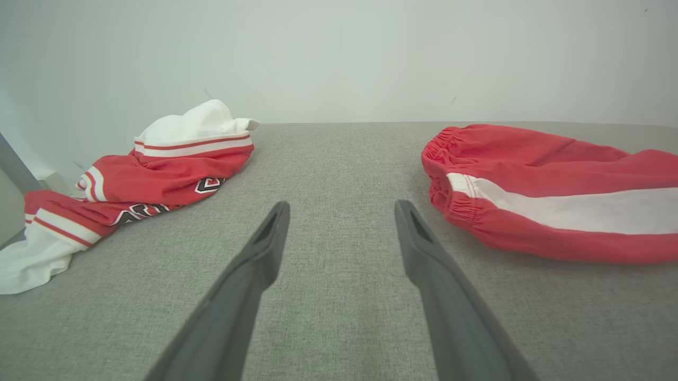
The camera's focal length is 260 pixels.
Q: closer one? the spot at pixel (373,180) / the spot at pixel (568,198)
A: the spot at pixel (568,198)
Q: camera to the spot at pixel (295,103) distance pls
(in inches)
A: 25.6 inches
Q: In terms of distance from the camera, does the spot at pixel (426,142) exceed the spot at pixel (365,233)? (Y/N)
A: Y
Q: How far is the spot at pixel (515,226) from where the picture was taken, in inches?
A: 7.2 inches
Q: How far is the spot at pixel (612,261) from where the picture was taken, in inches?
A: 7.2 inches
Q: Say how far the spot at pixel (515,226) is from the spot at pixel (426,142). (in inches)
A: 8.7 inches
